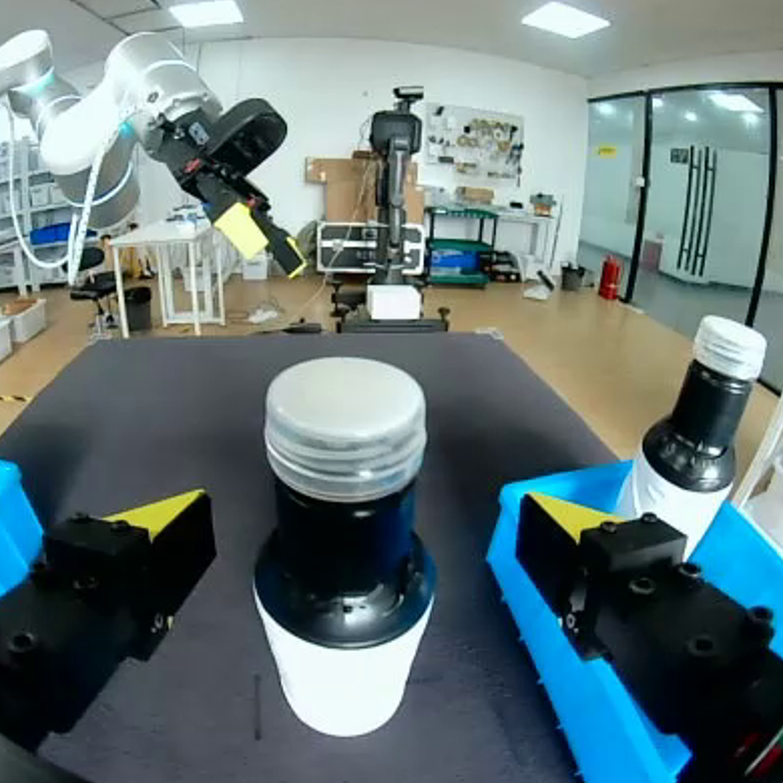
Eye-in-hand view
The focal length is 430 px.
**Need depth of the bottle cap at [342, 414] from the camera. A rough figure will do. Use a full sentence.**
The bottle cap at [342, 414] sits 9 cm from the camera.

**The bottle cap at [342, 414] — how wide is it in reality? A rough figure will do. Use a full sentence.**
The breadth of the bottle cap at [342, 414] is about 4 cm.

